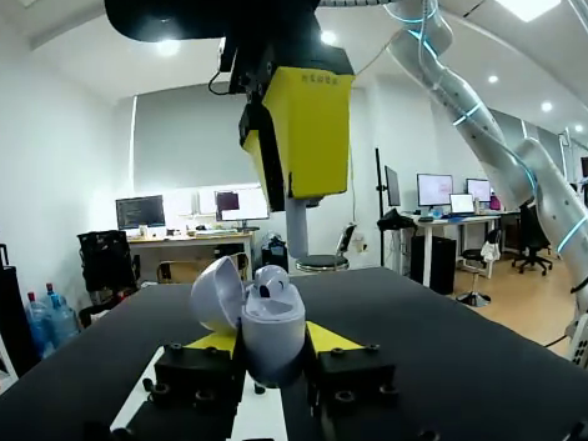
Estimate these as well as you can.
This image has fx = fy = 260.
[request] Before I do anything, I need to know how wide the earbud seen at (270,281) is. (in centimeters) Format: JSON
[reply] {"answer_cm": 1.4}
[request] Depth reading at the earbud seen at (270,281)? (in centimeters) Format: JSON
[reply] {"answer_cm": 10.4}
